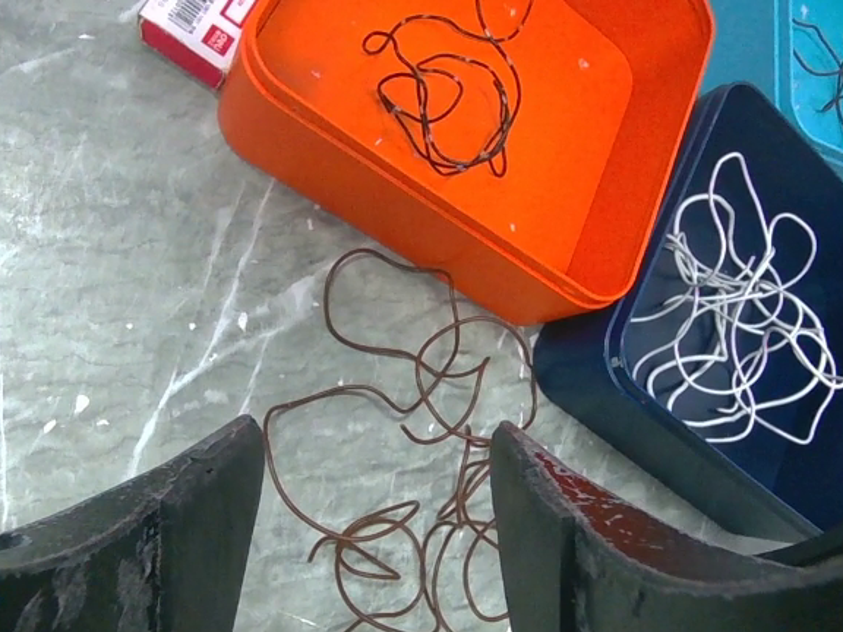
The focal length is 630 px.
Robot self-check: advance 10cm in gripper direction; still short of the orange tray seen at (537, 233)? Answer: yes
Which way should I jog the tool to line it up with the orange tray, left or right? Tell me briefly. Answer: Right, as far as I can tell.
